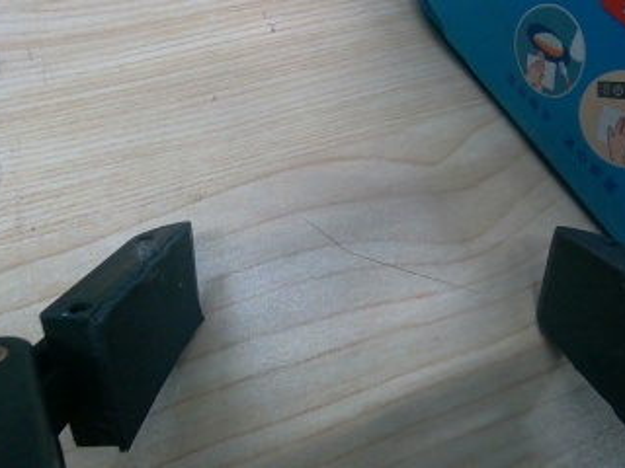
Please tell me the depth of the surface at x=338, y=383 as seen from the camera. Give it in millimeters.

92 millimeters

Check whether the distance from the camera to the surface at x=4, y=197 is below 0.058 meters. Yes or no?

No

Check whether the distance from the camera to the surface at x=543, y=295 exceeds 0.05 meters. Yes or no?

Yes

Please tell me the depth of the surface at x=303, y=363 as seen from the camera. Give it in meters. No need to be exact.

0.09 meters

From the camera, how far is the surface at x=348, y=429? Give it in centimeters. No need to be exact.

9 centimeters

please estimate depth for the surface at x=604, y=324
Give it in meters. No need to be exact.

0.07 meters

